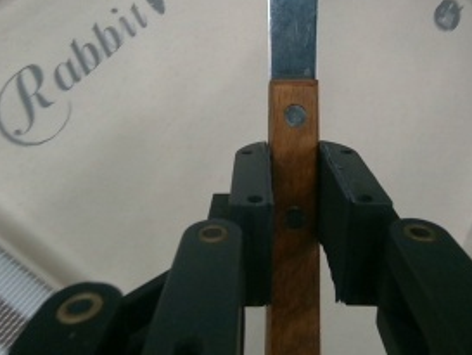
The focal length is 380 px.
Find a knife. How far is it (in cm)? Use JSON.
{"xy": [294, 137], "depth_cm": 9.0}
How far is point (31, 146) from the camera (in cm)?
15.6
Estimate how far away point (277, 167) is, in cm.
9.1
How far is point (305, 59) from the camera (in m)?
0.092
